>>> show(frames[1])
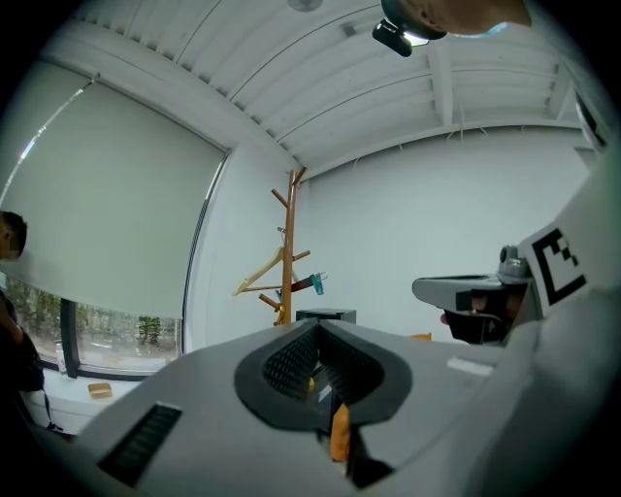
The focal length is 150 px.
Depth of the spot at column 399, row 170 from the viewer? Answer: 134.8 centimetres
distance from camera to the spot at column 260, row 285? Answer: 126.2 centimetres
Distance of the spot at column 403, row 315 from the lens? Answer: 102.7 centimetres
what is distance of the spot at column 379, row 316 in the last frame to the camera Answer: 112.6 centimetres
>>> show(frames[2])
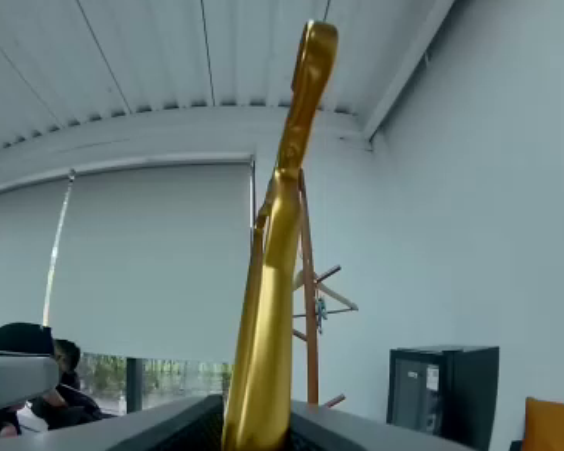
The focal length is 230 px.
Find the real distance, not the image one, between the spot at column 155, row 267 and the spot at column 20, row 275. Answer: 143.7 centimetres
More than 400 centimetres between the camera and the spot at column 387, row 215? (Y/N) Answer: N
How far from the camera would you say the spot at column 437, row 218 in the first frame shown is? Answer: 105.2 centimetres
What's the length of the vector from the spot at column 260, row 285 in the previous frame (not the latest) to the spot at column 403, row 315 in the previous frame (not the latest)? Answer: 125.6 centimetres
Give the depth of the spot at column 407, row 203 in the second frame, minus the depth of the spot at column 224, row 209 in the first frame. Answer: 62.6 centimetres
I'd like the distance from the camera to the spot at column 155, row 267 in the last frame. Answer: 156.8 centimetres
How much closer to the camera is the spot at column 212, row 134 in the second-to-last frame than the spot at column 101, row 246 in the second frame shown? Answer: 46.3 centimetres
